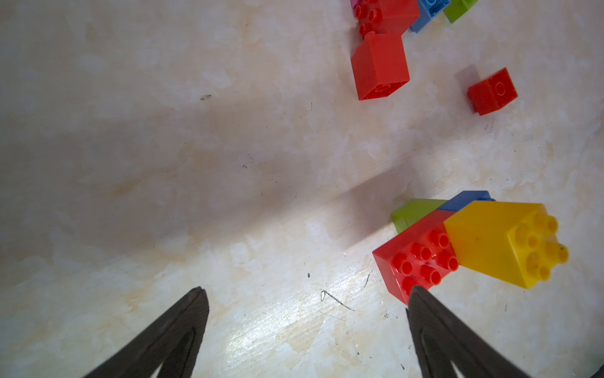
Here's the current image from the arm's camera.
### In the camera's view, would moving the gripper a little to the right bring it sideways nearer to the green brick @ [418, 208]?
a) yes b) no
a

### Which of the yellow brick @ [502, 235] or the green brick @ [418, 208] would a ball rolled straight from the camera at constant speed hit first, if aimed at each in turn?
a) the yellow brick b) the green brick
a

